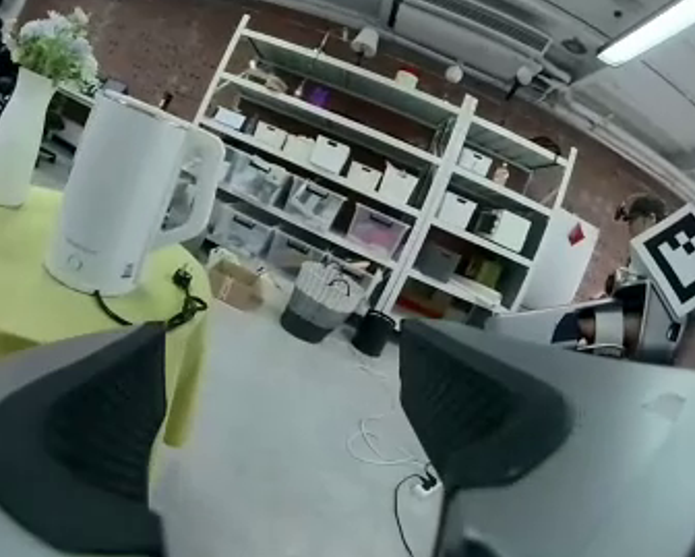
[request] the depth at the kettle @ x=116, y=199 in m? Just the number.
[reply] 0.29
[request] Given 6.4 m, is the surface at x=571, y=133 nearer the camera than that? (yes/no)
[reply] yes
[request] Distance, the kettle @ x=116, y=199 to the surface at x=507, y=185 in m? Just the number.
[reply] 3.17
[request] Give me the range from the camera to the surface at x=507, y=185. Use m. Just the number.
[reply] 2.80
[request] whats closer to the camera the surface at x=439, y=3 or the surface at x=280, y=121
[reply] surface at x=439, y=3
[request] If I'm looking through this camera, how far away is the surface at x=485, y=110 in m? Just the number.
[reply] 2.64
